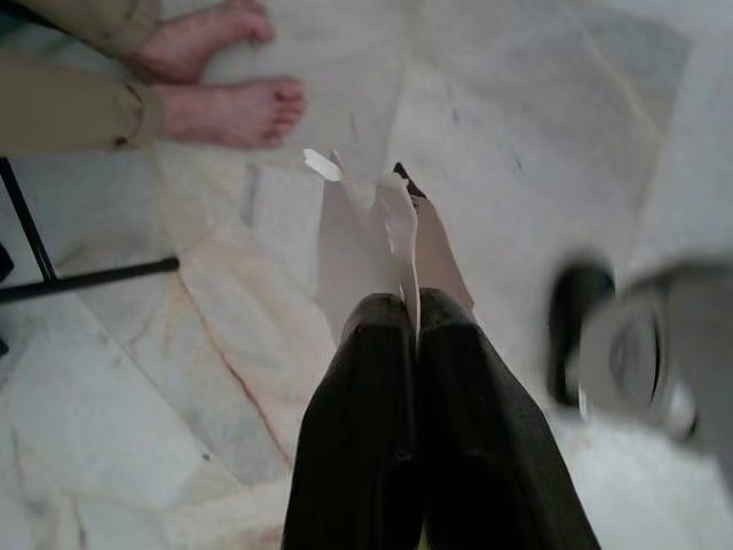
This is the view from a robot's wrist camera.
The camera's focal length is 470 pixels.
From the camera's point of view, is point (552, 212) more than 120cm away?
No
